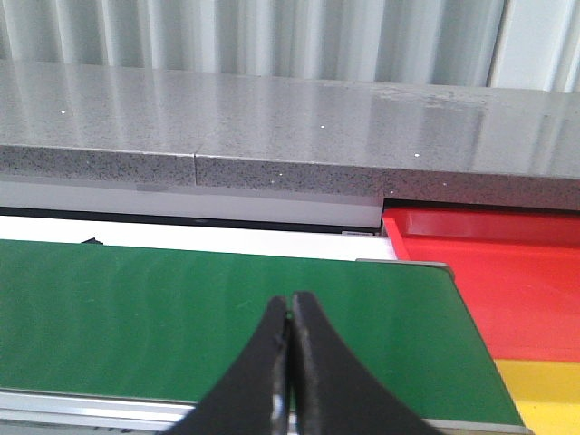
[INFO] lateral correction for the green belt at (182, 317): Left
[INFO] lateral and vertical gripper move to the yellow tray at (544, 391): Right 0.18 m; down 0.17 m
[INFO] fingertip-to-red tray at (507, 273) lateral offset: Right 0.23 m
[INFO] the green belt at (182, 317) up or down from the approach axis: Down
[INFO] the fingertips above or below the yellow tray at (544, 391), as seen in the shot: Above
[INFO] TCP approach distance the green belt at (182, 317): 0.15 m
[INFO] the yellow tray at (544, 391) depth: 0.33 m
